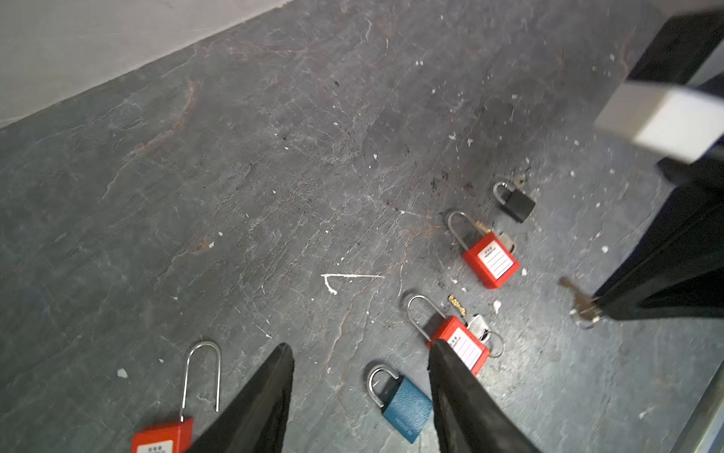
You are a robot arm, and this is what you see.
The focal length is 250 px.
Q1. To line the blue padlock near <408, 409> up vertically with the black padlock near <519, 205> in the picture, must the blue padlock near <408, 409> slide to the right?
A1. Yes

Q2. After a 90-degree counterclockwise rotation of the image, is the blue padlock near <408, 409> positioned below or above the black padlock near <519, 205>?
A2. Below

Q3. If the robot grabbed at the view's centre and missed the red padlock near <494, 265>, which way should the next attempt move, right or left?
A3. Right

